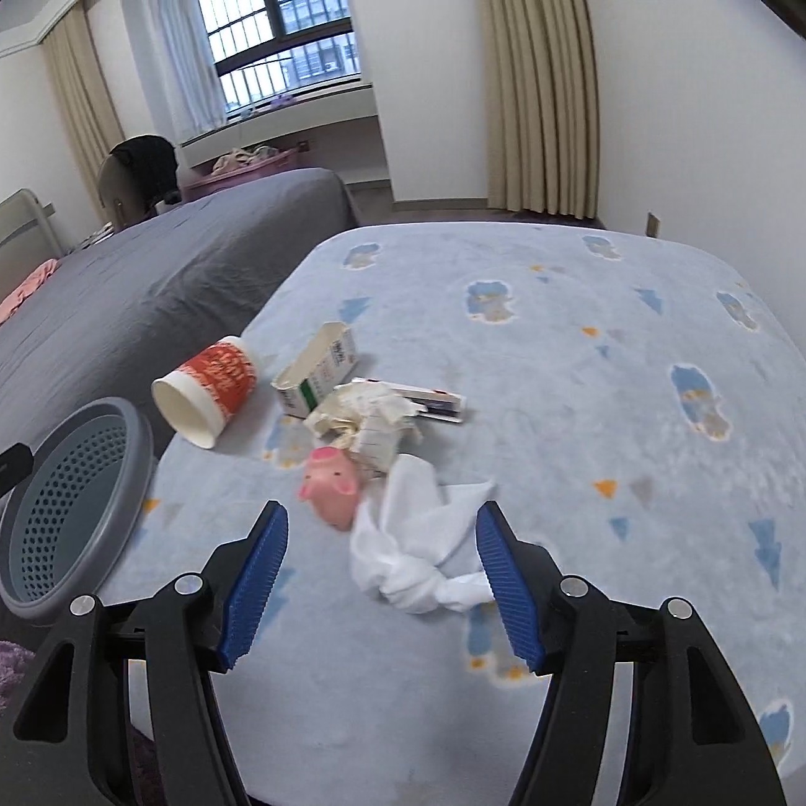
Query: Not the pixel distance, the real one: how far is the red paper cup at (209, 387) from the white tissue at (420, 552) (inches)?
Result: roughly 7.7 inches
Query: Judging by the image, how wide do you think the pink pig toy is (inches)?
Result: 1.4 inches wide.
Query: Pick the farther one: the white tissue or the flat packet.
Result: The flat packet is further.
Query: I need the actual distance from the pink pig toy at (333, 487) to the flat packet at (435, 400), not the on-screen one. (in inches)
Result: Straight line: 3.9 inches.
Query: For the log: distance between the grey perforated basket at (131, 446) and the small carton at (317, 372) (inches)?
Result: Roughly 7.1 inches.
